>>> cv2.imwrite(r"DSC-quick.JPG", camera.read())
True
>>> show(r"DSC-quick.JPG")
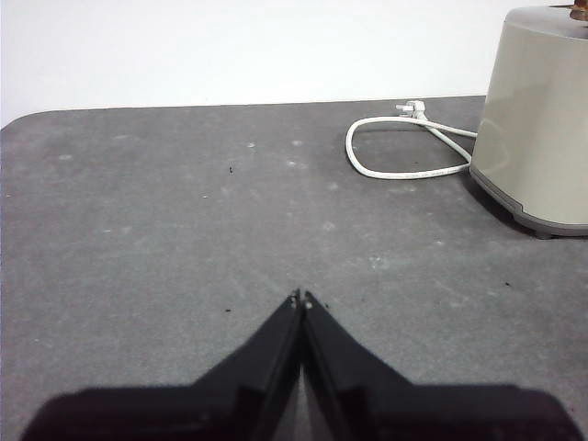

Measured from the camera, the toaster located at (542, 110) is 34 centimetres away.
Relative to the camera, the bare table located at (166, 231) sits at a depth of 39 centimetres.
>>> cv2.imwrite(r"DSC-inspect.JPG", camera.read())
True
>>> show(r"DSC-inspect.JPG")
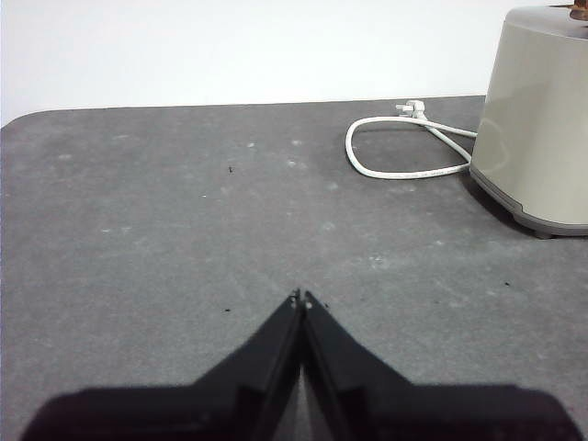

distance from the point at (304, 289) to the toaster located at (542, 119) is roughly 24 centimetres
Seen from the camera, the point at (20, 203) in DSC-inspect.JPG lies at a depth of 44 centimetres.
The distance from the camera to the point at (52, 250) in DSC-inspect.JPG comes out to 37 centimetres.
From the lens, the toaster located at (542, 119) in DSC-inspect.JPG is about 34 centimetres away.
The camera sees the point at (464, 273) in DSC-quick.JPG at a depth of 34 centimetres.
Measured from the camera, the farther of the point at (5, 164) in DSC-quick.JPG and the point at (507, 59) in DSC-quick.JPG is the point at (5, 164) in DSC-quick.JPG.
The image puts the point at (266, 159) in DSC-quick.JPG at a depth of 54 centimetres.
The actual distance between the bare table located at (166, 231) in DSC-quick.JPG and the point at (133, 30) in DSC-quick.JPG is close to 44 centimetres.
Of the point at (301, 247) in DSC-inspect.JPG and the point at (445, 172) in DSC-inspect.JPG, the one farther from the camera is the point at (445, 172) in DSC-inspect.JPG.
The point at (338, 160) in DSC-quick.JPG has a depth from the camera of 54 centimetres.
